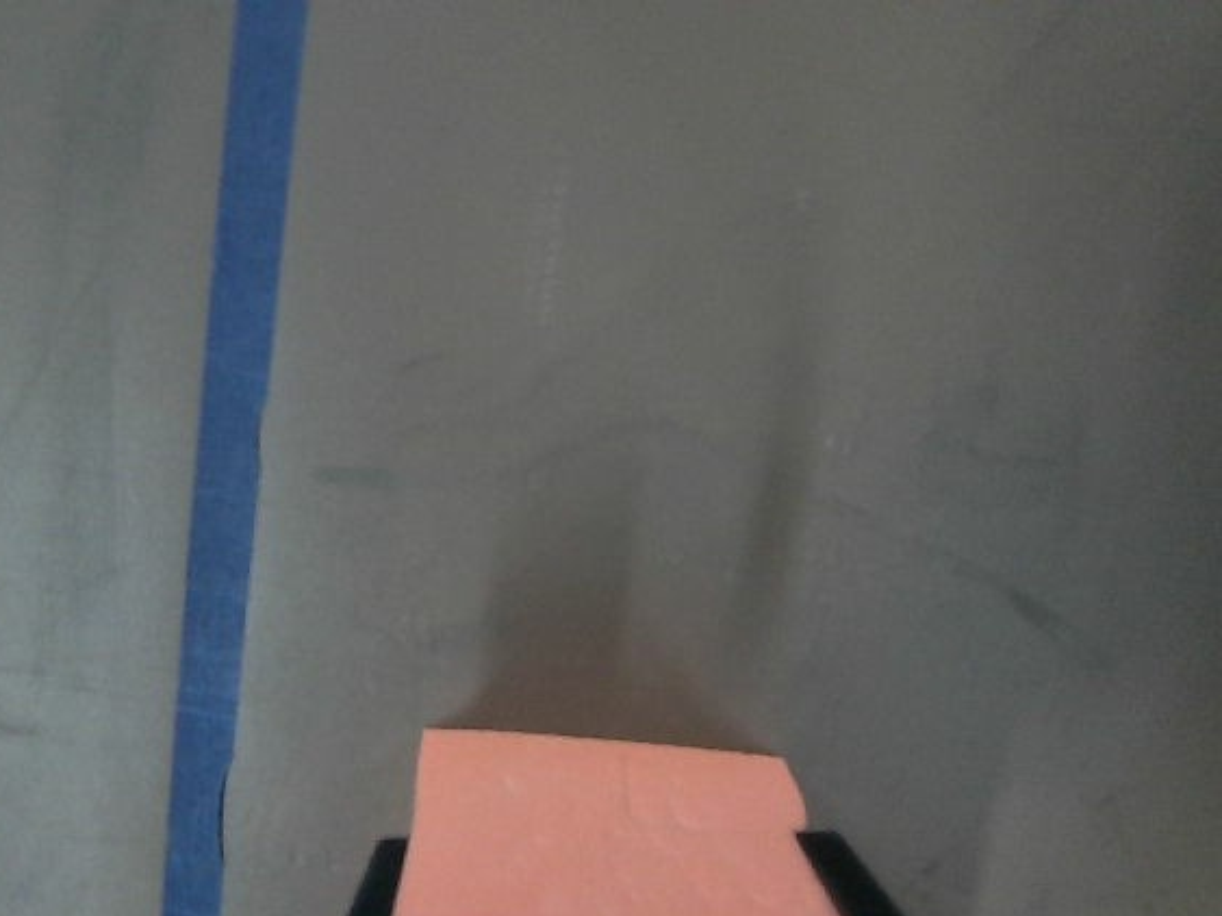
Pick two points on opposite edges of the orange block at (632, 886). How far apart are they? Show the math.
Actual size: about 5.4 cm
Opposite edges: (400, 886), (821, 886)
Apparent size = 821 - 400 = 421 px
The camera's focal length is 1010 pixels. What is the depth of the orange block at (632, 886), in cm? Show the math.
Distance = focal length * actual size / apparent size = 1010 * 5.4 / 421 = 13.0 cm
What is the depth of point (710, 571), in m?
0.161
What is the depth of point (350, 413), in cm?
15.5
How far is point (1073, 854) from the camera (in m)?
0.172
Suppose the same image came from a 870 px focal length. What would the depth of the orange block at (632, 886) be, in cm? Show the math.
Distance = focal length * actual size / apparent size = 870 * 5.4 / 421 = 11.2 cm
